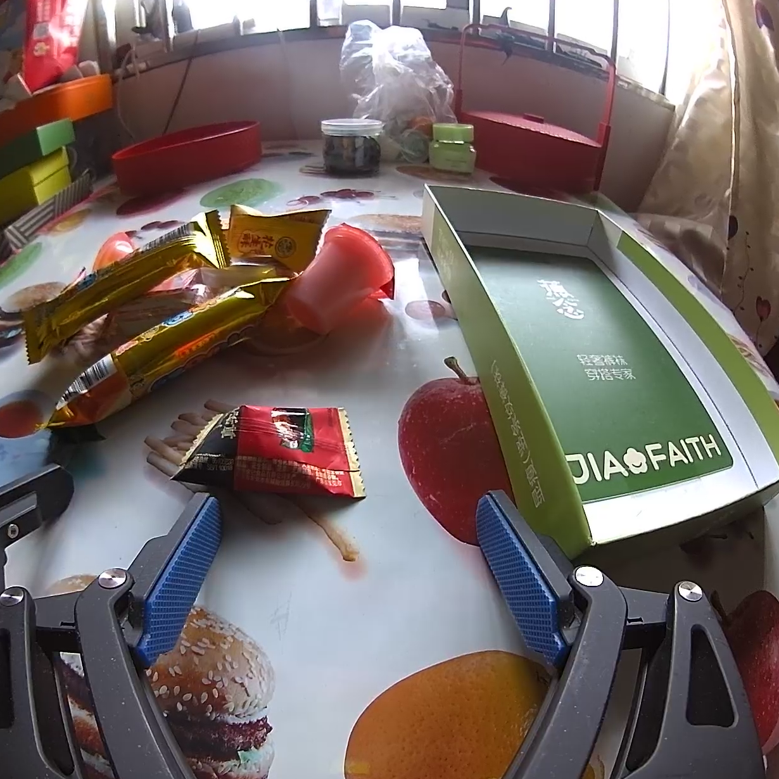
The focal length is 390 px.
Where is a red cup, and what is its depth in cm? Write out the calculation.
Position in the image: (353, 266)
Edges: (307, 328), (373, 237)
Span in the image = √((373 − 307)² + (328 − 237)²) = 112 px
True span ≈ 5.3 cm
Depth = focal length × true span / span in the image = 390 × 5.3 / 112 = 18.5 cm
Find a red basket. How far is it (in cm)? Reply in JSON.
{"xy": [177, 160], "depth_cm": 36.7}
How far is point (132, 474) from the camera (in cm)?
13.2
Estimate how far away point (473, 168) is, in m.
0.388
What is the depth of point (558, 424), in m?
0.140
